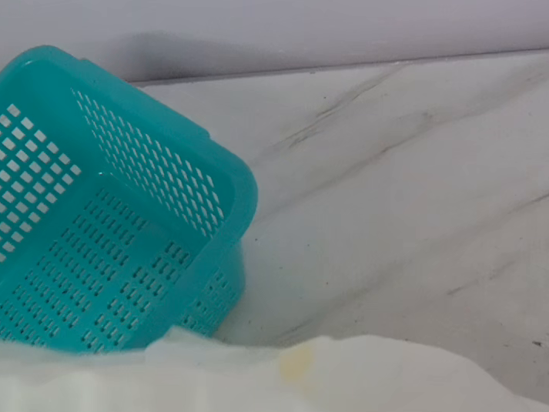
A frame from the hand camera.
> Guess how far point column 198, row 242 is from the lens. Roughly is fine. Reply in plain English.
The estimated depth of point column 198, row 242 from the camera is 40 cm.
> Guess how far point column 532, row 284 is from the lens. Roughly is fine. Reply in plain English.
The estimated depth of point column 532, row 284 from the camera is 32 cm.
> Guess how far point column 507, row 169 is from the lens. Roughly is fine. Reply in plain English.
The estimated depth of point column 507, row 169 from the camera is 37 cm.
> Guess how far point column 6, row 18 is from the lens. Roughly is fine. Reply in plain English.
The estimated depth of point column 6, row 18 from the camera is 52 cm.
